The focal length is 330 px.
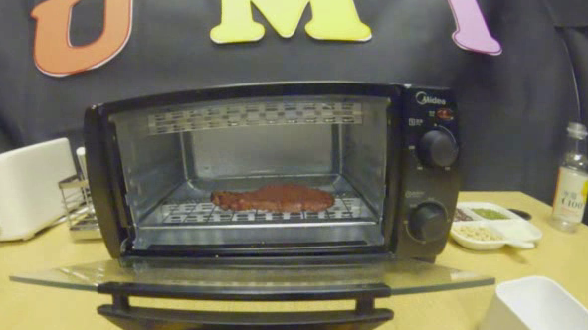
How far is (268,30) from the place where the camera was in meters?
0.66

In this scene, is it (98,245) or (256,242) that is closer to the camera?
(256,242)

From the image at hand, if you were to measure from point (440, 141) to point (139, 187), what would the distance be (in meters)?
0.30

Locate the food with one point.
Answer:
[275, 197]

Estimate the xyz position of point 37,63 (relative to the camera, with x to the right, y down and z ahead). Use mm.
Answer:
(-604, -347, 593)

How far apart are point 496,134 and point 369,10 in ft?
1.47

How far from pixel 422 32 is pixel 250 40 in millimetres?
396

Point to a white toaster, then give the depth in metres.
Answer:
[21, 188], 0.395 metres

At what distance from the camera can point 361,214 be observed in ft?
1.09

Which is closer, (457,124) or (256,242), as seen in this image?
(457,124)

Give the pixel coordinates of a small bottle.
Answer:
(570, 181)

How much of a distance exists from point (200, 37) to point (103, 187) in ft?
1.66

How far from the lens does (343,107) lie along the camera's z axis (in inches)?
11.64

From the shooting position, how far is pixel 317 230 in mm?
319

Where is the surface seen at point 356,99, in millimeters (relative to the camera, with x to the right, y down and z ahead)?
(56, -68, 281)

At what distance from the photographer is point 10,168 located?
37.5 cm

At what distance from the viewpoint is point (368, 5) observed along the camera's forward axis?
667 mm

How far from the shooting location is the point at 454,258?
33.2 centimetres

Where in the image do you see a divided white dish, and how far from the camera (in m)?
[492, 227], 0.399 m

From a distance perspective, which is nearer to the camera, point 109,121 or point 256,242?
point 109,121

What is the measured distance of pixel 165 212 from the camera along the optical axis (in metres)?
0.35
